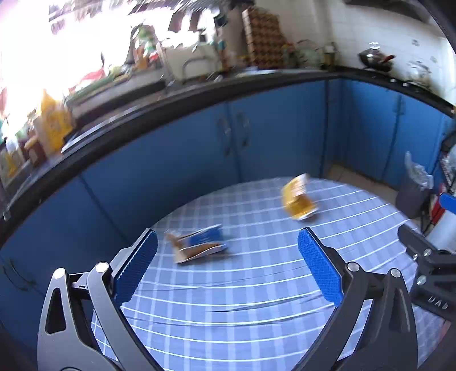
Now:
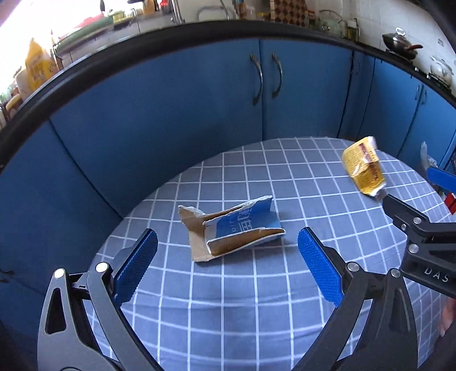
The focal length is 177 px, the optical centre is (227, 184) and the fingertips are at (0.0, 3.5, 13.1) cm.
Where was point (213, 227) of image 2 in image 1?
[186, 243]
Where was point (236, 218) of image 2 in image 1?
[199, 239]
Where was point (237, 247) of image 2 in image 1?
[197, 253]
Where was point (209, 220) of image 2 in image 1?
[183, 239]
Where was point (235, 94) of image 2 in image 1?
[210, 150]
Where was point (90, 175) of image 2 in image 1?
[110, 214]
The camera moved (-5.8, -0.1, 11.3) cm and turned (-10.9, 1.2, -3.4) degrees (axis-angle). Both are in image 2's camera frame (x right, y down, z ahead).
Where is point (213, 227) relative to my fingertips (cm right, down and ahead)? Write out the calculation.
In image 1: (186, 243)
Lens distortion: too large to triangulate
Depth ≈ 14.6 cm
Right of the camera ≈ -1.2 cm
Down from the camera ≈ 3.7 cm
Offset = (right, down, depth) - fingertips = (-1.2, 3.7, 14.6) - (0.0, 3.5, 13.1) = (-1.2, 0.2, 1.5) cm
If I closed now, would that point be between the fingertips? maybe
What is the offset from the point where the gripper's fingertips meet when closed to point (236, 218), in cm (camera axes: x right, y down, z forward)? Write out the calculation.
In image 1: (199, 239)
Lens distortion: small
Without the rotation = (199, 239) rotated by (10.9, -1.2, 3.4) degrees = (194, 202)
Disparity in x = 194 - 236 = -42 px
Pixels from centre = 194 - 227 = -33 px
Depth = (focal length × move right - pixels from centre × move ahead) / disparity = (177 × (-5.8) - (-33) × 11.3) / (-42) = (-1026.6 - (-372.9)) / (-42) = -653.7 / (-42) = 15.6 cm
Right of the camera = (x - centre x) × depth / focal length = (236 - 227) × 15.6 / 177 = 0.8 cm
Down from the camera = (y - centre y) × depth / focal length = (218 - 184) × 15.6 / 177 = 3.0 cm
Offset = (right, down, depth) - fingertips = (0.8, 3.0, 15.6) - (0.0, 3.5, 13.1) = (0.8, -0.5, 2.5) cm
If I closed now, would that point be between the fingertips? no
